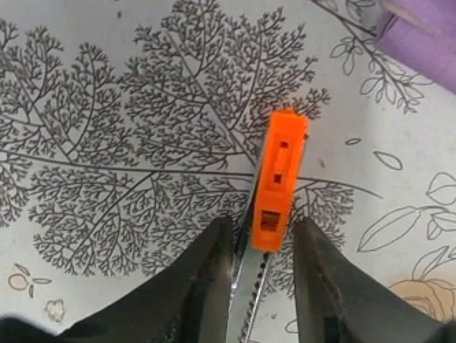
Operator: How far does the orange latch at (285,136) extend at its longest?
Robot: From one end to the other, the orange latch at (285,136) is roughly 3.9 cm.
